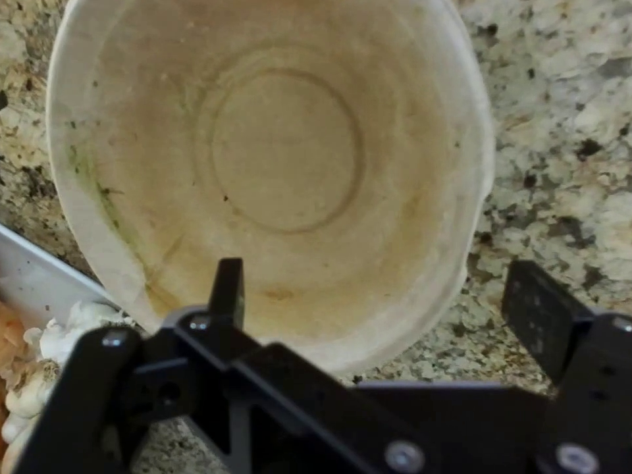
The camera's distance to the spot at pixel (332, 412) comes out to 8 centimeters.
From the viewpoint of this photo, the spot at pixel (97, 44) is 22 centimeters away.
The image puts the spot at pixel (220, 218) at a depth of 28 centimeters.
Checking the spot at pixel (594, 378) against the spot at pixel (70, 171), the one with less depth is the spot at pixel (594, 378).
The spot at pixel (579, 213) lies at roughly 26 centimeters from the camera.
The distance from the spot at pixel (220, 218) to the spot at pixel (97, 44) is 11 centimeters.
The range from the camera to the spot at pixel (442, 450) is 8 centimeters.
